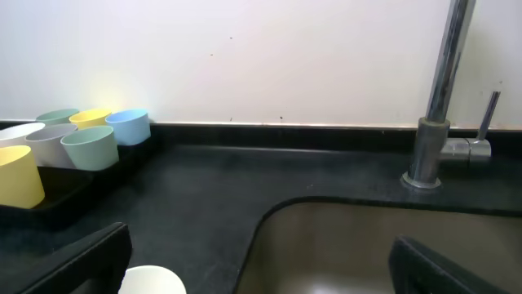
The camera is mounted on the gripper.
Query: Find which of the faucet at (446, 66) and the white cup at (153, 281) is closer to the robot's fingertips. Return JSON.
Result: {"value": "white cup"}
